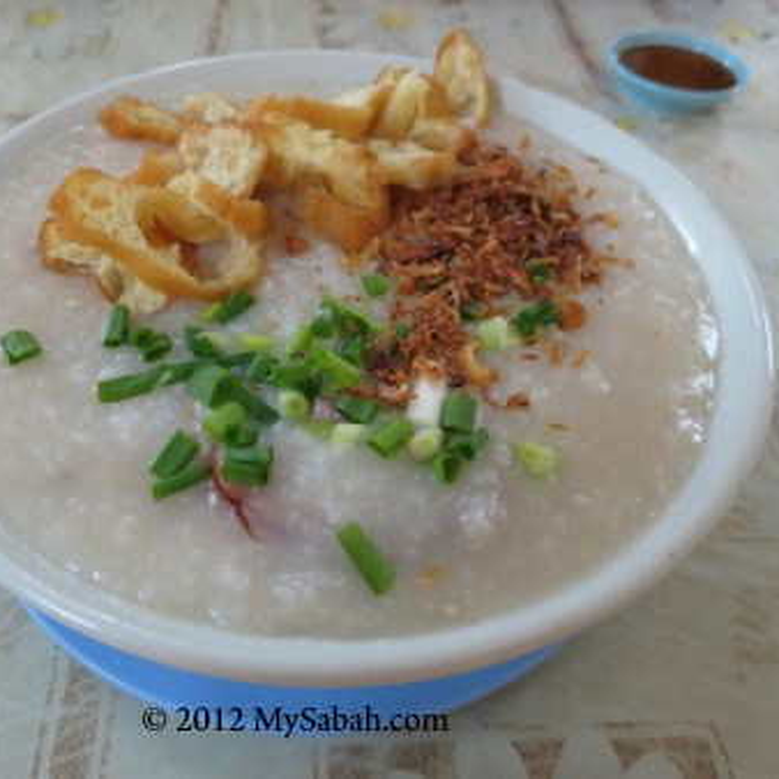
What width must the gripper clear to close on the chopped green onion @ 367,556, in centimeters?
0.6cm
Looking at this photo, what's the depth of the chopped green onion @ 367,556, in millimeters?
217mm
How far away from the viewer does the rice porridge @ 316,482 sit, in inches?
9.1in
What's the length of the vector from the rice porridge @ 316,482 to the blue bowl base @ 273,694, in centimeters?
4.9cm
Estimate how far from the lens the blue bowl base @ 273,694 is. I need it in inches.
9.4in
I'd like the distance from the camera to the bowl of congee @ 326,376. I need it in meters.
0.248m
